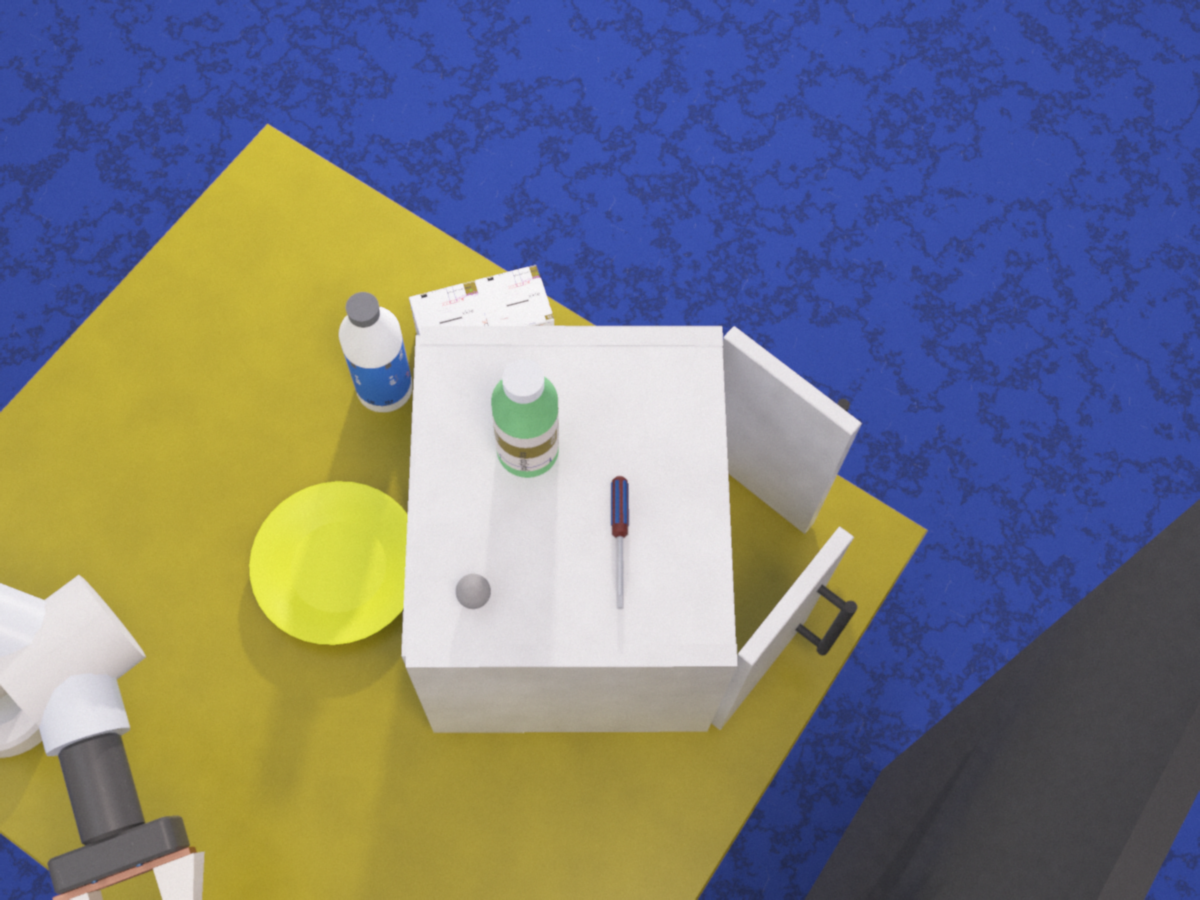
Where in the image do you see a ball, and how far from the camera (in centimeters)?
(473, 591), 109.2 centimeters

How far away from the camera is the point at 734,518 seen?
1.416 meters

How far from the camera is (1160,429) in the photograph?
2455 millimetres

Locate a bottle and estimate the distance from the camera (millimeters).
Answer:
[375,354], 1337 millimeters

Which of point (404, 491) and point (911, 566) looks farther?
point (911, 566)

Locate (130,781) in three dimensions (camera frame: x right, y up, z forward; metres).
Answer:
(-0.346, -0.244, 1.058)

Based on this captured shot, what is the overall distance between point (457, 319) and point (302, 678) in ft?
1.229

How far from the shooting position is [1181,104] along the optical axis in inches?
106.77

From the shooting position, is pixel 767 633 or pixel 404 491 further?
pixel 404 491

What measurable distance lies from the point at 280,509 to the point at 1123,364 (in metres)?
1.664

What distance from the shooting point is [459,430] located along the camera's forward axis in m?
1.171

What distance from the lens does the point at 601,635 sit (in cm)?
110.9

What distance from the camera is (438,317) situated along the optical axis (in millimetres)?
1410

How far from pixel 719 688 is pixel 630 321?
1.404m

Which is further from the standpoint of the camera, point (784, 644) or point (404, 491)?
point (404, 491)

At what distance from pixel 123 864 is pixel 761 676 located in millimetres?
587

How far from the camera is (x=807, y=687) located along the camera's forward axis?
1353mm

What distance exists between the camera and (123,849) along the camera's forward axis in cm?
103.1

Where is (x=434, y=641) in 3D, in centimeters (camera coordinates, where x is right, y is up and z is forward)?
(-12.7, -14.7, 110.4)
